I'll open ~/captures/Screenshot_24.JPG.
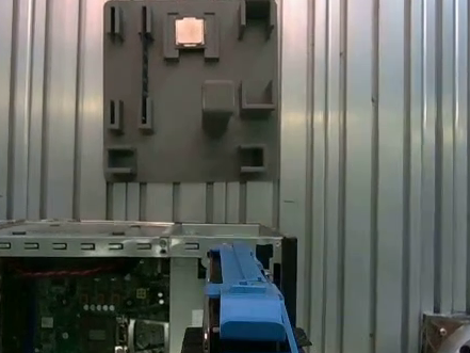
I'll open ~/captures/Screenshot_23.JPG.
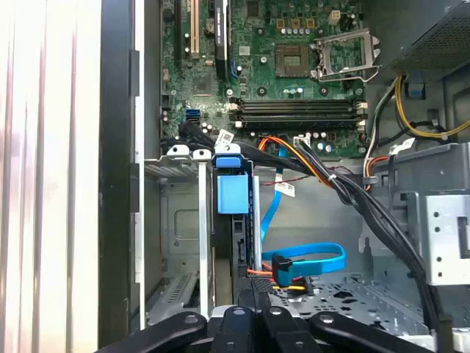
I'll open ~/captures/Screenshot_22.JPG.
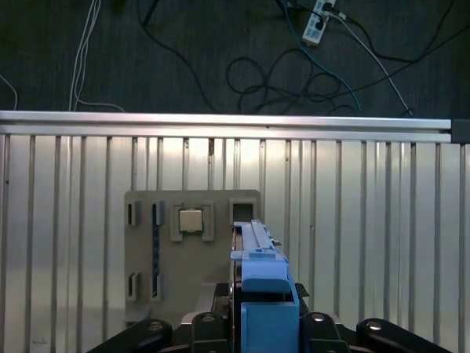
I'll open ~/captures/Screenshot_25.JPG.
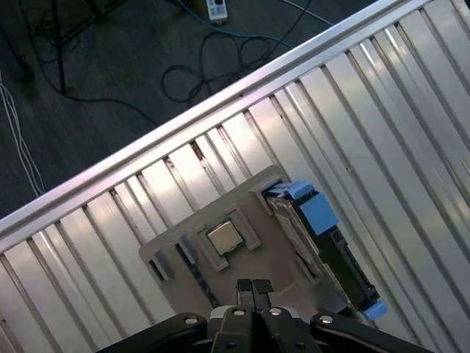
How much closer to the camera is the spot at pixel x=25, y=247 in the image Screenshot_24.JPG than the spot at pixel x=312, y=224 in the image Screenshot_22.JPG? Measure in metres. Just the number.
0.170
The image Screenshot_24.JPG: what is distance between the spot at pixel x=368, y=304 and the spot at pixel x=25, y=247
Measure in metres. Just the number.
0.391
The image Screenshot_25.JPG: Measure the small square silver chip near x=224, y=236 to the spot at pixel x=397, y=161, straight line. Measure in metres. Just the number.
0.250
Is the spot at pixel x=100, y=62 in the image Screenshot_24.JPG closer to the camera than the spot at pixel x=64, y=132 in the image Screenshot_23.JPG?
Nope
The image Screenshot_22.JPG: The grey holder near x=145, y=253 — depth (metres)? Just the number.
0.473
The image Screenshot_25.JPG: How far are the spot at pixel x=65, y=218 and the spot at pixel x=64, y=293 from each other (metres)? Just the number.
0.095
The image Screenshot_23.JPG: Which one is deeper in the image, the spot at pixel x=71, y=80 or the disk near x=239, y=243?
spot at pixel x=71, y=80
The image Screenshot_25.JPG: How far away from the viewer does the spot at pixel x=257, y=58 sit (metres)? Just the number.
1.240
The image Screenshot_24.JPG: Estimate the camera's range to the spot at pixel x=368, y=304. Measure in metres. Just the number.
0.514
